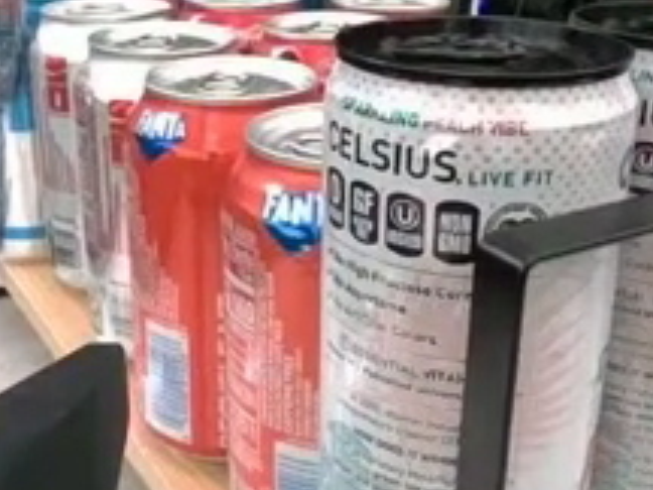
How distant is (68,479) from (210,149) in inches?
7.49

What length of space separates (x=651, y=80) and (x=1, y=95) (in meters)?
0.319

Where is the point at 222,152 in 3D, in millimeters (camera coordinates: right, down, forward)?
(-29, -26, 269)

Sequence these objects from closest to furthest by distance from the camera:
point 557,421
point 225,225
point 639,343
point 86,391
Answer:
point 86,391 → point 557,421 → point 639,343 → point 225,225

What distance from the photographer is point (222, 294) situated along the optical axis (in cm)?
28.4

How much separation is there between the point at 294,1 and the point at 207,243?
0.189 m

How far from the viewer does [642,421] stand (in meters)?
0.213

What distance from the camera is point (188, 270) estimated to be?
0.932 ft

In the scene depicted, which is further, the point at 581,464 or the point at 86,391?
the point at 581,464

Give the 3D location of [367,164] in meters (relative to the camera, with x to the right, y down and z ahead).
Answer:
(0.007, -0.014, 0.168)

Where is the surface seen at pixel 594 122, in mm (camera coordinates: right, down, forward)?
(43, -20, 160)

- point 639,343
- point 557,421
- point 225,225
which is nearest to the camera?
point 557,421

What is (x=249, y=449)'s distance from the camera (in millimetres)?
266

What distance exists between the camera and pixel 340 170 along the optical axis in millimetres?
174

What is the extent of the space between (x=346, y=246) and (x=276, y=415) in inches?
3.40

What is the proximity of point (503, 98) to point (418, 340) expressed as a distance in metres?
0.046

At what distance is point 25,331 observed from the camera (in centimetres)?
49.0

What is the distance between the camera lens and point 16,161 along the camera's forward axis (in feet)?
1.439

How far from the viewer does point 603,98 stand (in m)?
0.160

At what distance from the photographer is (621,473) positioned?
0.718 ft

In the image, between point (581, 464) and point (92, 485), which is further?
point (581, 464)

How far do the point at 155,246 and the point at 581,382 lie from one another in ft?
0.491
